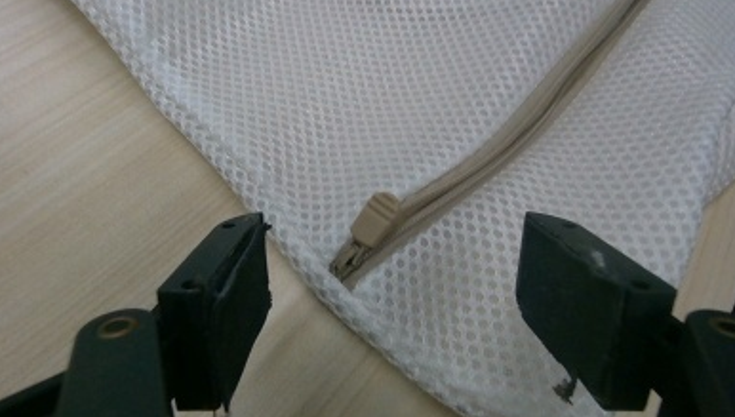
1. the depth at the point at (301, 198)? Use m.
~0.143 metres
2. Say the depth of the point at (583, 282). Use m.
~0.076 metres
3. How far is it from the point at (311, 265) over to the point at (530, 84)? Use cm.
~11.8 centimetres
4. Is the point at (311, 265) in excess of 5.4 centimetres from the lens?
yep
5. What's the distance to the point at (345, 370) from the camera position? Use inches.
~4.7 inches
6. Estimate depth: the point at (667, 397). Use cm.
~6.4 centimetres
